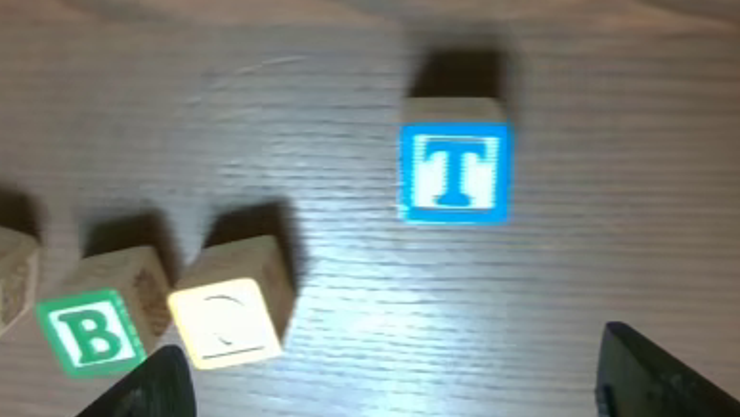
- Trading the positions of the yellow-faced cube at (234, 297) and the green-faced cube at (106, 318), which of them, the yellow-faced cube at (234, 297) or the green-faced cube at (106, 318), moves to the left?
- The yellow-faced cube.
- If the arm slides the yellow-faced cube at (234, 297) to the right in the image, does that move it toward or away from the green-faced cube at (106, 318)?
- Away from.
